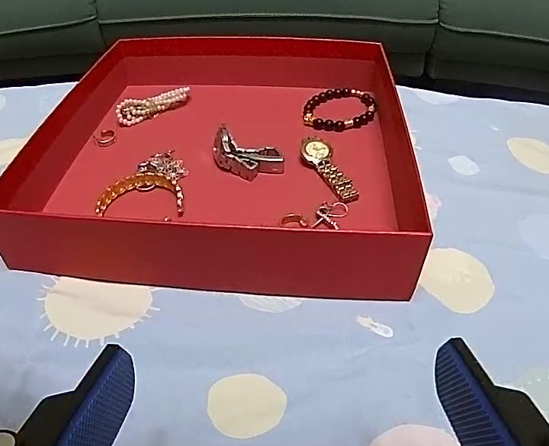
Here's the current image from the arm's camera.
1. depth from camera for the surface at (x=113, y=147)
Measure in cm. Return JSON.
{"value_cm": 34.8}
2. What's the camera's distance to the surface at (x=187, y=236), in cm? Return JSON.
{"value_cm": 21.9}
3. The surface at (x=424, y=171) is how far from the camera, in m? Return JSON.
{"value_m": 0.323}
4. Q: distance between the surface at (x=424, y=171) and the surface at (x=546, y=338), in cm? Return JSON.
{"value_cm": 15.1}
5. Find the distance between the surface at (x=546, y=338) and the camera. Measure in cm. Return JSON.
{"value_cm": 21.6}
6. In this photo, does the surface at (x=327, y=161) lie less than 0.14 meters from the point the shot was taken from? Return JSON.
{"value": false}
